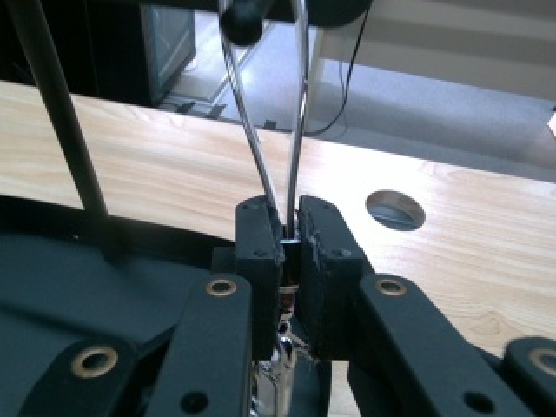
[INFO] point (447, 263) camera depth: 29 centimetres
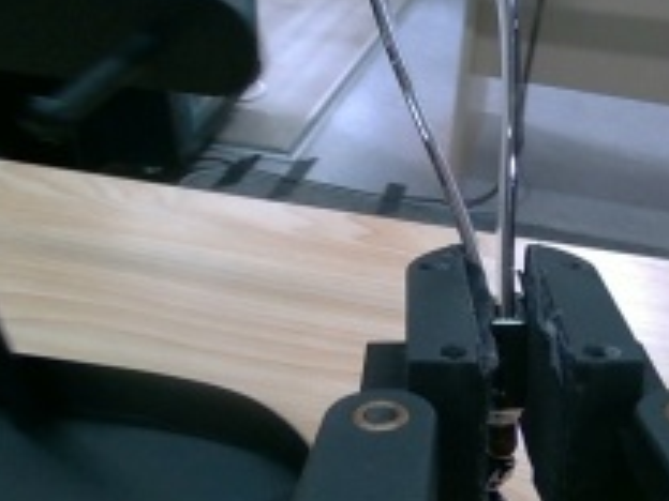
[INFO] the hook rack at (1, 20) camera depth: 19 centimetres
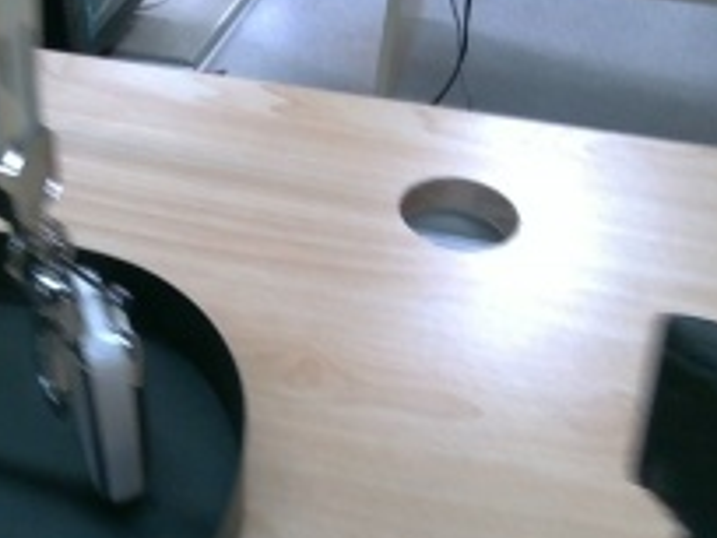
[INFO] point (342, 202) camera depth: 33 centimetres
